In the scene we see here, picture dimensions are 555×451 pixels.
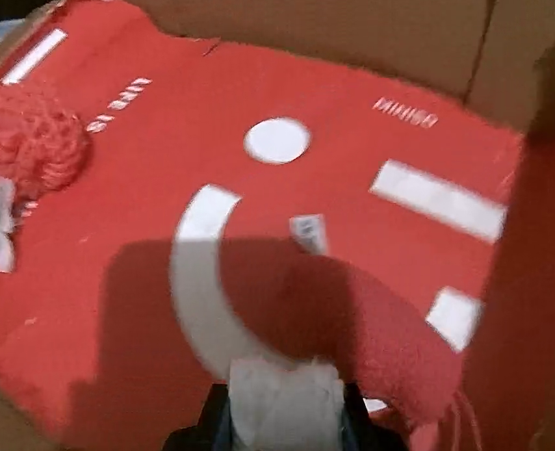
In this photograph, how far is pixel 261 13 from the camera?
0.773ft

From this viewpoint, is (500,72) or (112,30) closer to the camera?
(500,72)

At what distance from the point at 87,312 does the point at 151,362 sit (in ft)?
0.14

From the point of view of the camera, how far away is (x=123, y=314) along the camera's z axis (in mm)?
160

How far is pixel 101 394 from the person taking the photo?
0.14 metres

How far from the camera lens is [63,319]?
0.16 m

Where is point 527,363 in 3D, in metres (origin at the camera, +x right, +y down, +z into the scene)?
(0.090, 0.046, 0.118)

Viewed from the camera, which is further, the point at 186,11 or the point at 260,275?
the point at 186,11

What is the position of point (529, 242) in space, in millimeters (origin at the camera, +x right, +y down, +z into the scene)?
(112, 3, 154)

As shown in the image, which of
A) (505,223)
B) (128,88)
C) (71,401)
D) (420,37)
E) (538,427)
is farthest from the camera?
(128,88)

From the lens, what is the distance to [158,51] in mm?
275

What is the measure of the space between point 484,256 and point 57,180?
221 mm

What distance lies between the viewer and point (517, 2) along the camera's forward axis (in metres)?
0.14

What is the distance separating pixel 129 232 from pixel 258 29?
0.527ft

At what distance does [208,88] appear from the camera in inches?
9.40

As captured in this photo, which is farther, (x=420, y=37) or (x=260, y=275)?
(x=420, y=37)

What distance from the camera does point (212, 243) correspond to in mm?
175

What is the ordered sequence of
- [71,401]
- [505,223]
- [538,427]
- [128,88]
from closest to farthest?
[538,427] < [71,401] < [505,223] < [128,88]

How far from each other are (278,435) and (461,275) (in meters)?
0.11

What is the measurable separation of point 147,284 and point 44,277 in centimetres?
5.9

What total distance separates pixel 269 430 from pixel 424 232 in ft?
0.38

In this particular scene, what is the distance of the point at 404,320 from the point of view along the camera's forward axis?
121 mm

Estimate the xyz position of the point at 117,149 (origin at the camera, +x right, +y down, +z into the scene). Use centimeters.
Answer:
(-9.2, -4.7, 21.8)
